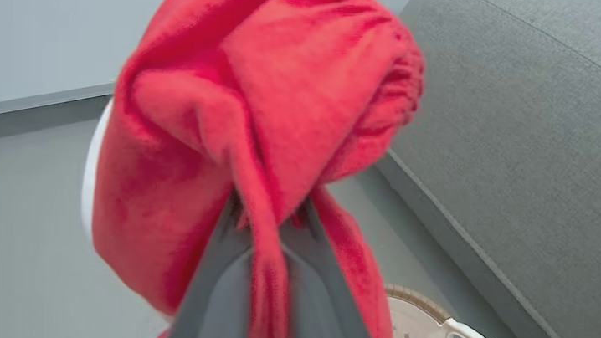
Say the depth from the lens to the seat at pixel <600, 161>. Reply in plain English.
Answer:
Somewhere near 13.9 in.
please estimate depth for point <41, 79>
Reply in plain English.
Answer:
About 21.8 in from the camera.
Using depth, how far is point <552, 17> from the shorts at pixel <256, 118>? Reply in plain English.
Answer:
Just about 16.6 in.
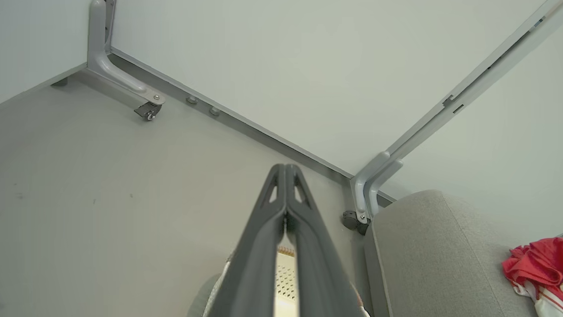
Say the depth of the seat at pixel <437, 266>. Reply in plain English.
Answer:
Somewhere near 20.3 in.
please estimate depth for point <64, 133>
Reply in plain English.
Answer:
About 21.8 in from the camera.
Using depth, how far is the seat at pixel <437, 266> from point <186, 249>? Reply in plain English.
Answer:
Just about 21.4 in.
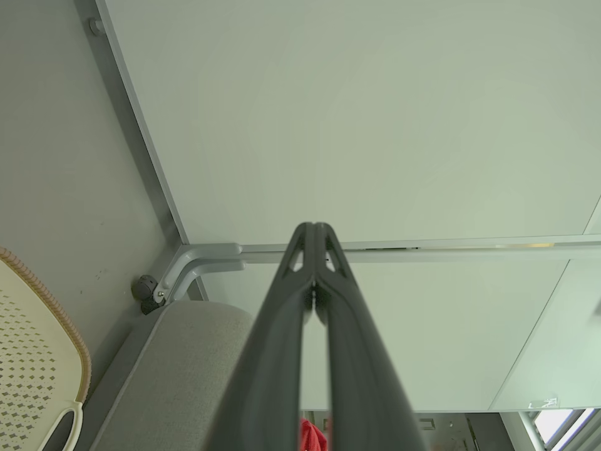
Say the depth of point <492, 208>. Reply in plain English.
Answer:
Somewhere near 31.6 in.
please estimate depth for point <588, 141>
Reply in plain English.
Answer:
About 26.7 in from the camera.
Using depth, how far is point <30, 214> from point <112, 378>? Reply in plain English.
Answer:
Just about 13.7 in.
